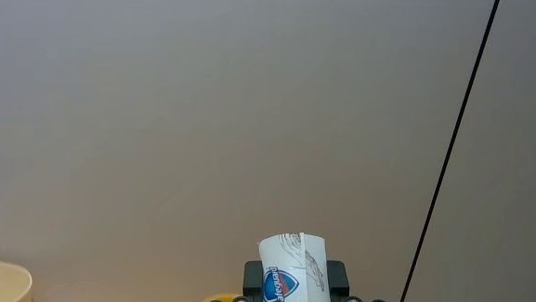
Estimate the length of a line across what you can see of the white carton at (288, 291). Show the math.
Physical span ≈ 2.7 cm
Edges: (263, 293), (327, 290)
Span in the image = √((327 − 263)² + (293 − 290)²) = 64 px
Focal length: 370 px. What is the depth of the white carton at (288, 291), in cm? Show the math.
Distance = focal length × physical span ÷ span in the image = 370 × 2.7 ÷ 64 = 15.6 cm
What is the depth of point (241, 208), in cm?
41.2
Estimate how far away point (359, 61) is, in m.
0.349
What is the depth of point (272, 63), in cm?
35.7
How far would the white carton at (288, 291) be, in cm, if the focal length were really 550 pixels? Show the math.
Distance = focal length × physical span ÷ span in the image = 550 × 2.7 ÷ 64 = 23.2 cm
